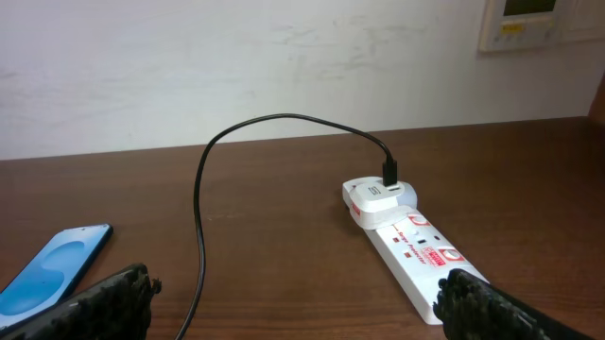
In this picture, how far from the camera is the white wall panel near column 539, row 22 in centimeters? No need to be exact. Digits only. 51
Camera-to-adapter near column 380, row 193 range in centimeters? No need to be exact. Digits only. 32
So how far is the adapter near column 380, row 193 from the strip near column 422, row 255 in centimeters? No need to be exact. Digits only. 7
